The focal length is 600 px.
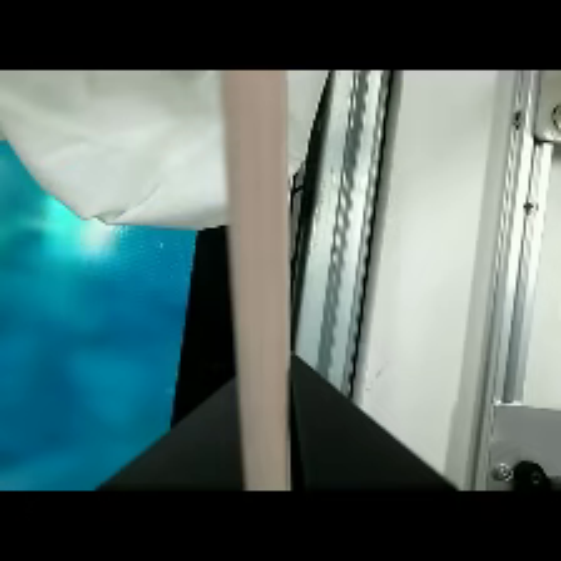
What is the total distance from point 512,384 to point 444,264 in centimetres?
8.2

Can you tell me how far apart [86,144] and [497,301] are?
0.830ft

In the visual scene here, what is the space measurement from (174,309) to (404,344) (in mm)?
140

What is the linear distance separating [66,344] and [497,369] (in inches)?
10.09

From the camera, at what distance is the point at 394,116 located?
1.196 feet

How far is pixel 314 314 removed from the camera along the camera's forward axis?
0.360 metres

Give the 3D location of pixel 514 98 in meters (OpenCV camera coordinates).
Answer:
(0.155, -0.118, 0.370)

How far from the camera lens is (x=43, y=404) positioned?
13.79 inches

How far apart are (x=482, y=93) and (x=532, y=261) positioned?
0.354 ft

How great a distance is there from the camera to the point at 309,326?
360 millimetres

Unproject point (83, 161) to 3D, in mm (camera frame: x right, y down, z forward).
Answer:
(-90, -65, 305)

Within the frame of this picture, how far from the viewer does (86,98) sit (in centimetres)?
29.8

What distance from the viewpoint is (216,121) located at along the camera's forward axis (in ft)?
1.072

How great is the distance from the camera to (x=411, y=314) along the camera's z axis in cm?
36.5

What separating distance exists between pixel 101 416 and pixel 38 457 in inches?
1.67

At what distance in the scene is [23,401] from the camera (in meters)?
0.351

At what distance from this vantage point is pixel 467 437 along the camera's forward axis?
36.9 centimetres

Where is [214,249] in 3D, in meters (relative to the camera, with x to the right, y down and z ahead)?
(-0.029, -0.024, 0.358)
